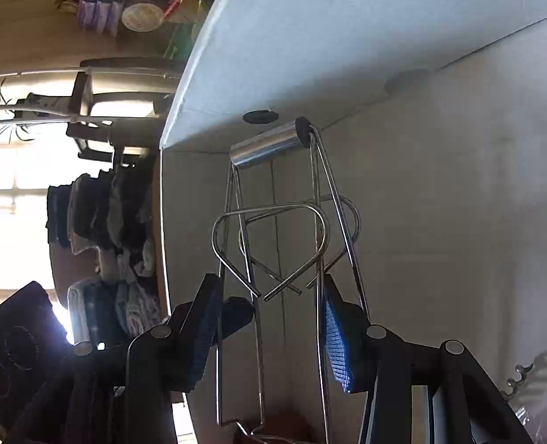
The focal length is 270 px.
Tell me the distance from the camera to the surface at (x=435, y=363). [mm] 65
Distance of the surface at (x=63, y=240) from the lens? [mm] 772
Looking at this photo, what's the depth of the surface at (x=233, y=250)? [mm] 223
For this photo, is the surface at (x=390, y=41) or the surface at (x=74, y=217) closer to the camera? surface at (x=390, y=41)
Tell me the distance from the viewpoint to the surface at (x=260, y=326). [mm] 215
